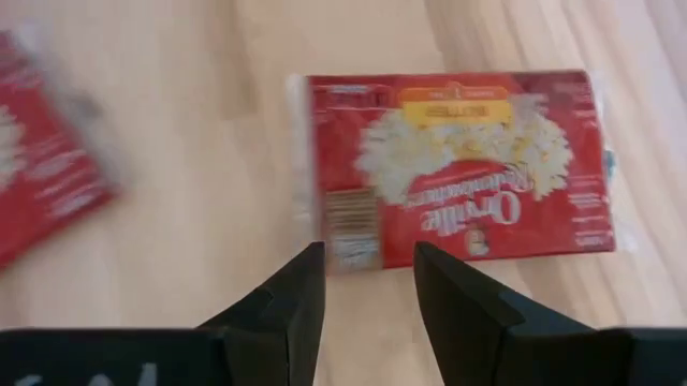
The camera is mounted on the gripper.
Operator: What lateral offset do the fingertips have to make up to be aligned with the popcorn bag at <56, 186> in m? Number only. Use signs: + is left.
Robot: 0.150
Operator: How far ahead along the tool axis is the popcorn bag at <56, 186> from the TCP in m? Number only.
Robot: 0.063
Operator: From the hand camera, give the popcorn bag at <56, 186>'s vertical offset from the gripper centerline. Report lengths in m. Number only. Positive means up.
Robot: 0.001
